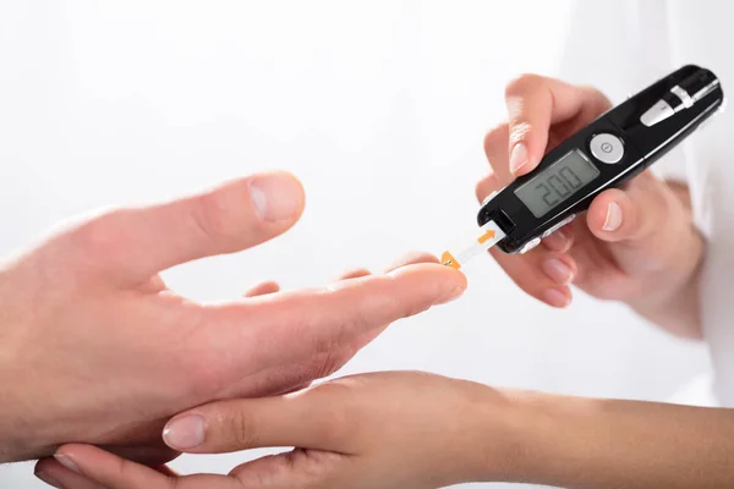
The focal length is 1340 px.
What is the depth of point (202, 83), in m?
0.64
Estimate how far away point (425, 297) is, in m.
0.41
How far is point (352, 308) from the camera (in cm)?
39.9
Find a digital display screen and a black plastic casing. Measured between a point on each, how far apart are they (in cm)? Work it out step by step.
Digital display screen: pixel (557, 182), depth ≈ 45.2 cm
Black plastic casing: pixel (609, 175), depth ≈ 45.6 cm
Offset in the image plane ≈ 1.9 cm
Depth offset = 45.6 − 45.2 = 0.4 cm
Distance = √(offset in the image plane² + depth offset²) = √(1.9² + 0.4²) = 1.9 cm
